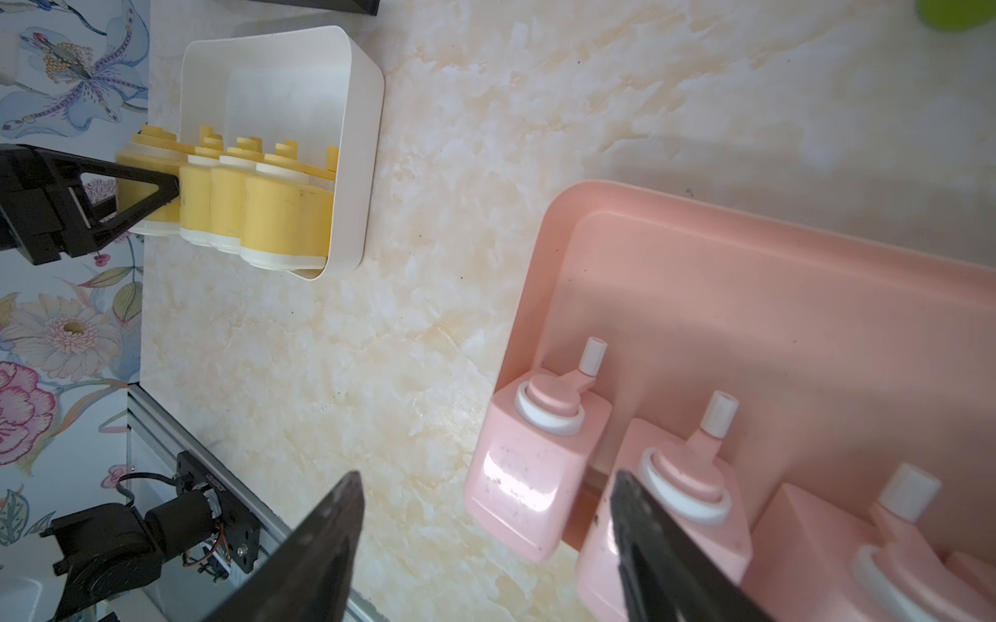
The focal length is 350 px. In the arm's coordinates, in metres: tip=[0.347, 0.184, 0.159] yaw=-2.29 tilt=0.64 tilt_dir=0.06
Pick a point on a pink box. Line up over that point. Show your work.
Pink box: at (756, 257)
Where the gripper would land: (567, 408)
Offset right in the image ≈ 0.082 m
Offset up in the image ≈ 0.068 m
Image right, in the arm's axes = (cos(yaw), sin(yaw)) = (cos(-2.29), sin(-2.29)) = (-0.659, -0.752)
Image up, in the arm's axes = (-sin(yaw), cos(yaw)) = (0.752, -0.659)
Move = offset right · image right + offset up · image up = 0.082 · (-0.659, -0.752) + 0.068 · (0.752, -0.659) = (-0.003, -0.106) m
Target = tip + move = (0.347, 0.184) + (-0.003, -0.106) = (0.344, 0.078) m
Distance to move = √((-0.003)² + (-0.106)²) = 0.106 m
Already lined up (within 0.02 m)? 0.106 ≥ 0.02, so no
